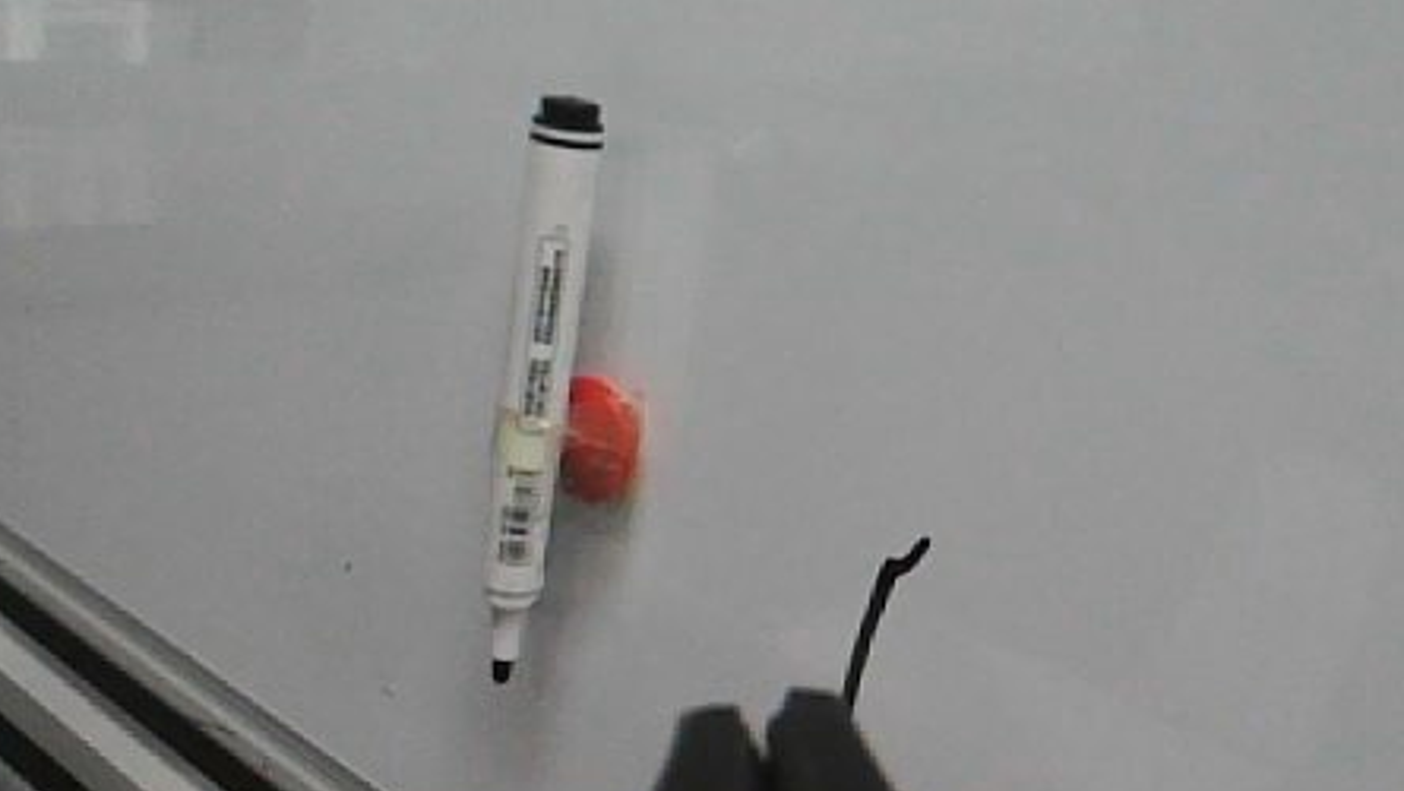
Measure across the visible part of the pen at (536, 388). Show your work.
Physical size: about 13.6 cm
Edges: (502, 682), (571, 98)
Size in pixels = sqrt((571 - 502)^2 + (682 - 98)^2) = 588 px
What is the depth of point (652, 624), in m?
0.353
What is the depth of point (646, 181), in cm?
33.7
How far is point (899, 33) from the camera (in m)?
0.291
